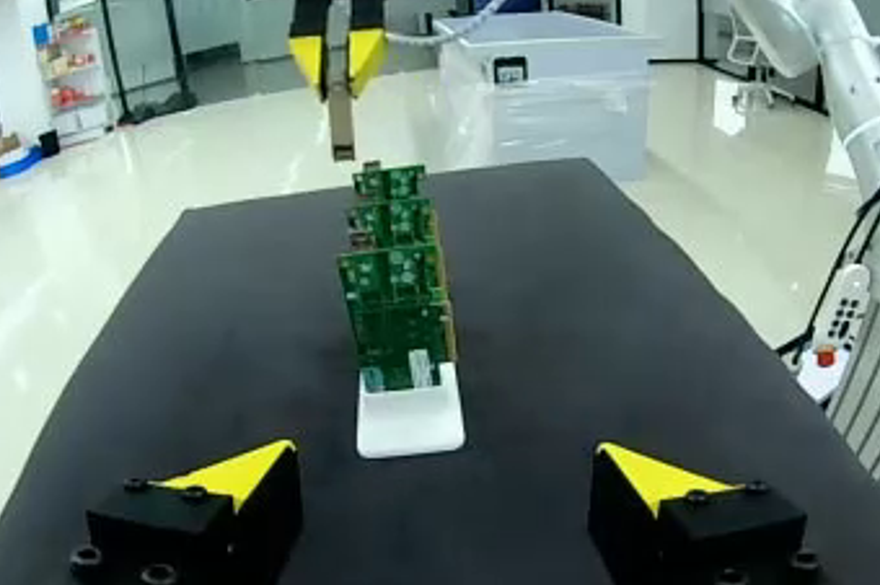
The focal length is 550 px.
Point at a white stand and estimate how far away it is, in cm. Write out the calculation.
Pixel: (418, 420)
Edge pixels: (359, 418), (459, 405)
Size in pixels = sqrt((459 - 359)^2 + (418 - 405)^2) = 101 px
Actual size ≈ 7.9 cm
Depth = focal length * actual size / size in pixels = 550 * 7.9 / 101 = 43.0 cm
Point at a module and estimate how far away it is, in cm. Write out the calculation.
Pixel: (394, 286)
Edge pixels: (344, 283), (443, 268)
Size in pixels = sqrt((443 - 344)^2 + (283 - 268)^2) = 100 px
Actual size ≈ 6.6 cm
Depth = focal length * actual size / size in pixels = 550 * 6.6 / 100 = 36.3 cm
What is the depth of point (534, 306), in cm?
53.7
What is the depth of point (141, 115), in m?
5.106
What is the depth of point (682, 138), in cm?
355.0
